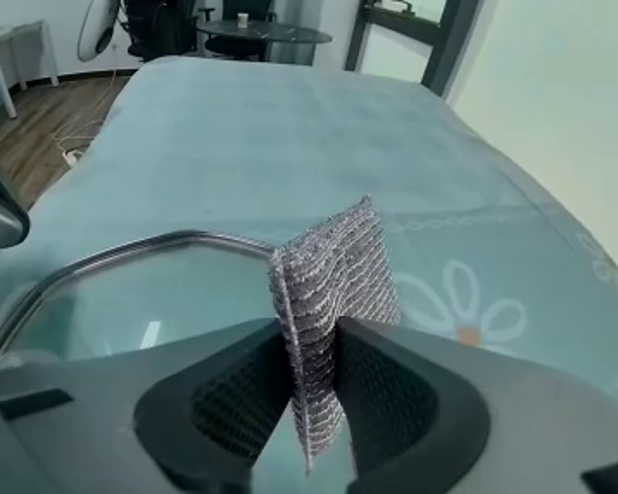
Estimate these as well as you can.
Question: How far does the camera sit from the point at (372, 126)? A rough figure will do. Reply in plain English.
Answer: From the lens, the point at (372, 126) is about 410 mm away.

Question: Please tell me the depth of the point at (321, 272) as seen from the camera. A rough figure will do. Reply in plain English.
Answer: The photo places the point at (321, 272) at a depth of 107 mm.

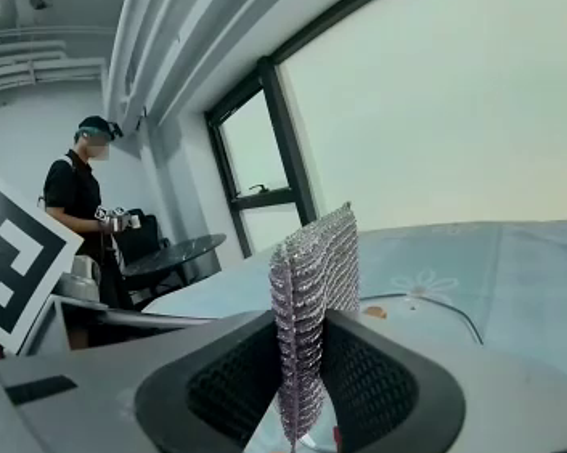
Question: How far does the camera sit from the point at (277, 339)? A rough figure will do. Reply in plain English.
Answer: From the lens, the point at (277, 339) is about 97 mm away.

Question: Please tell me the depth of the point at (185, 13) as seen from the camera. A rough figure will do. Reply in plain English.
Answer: The photo places the point at (185, 13) at a depth of 957 mm.

